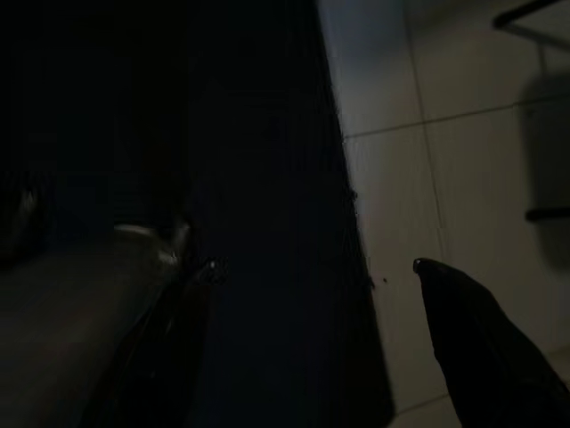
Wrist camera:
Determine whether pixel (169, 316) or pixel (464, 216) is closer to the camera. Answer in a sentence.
Pixel (169, 316) is in front.
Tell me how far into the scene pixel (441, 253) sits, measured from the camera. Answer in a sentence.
It's roughly 77.8 cm from the lens.
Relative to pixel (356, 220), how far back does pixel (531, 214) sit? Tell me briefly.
Roughly 12.3 cm farther from the camera.
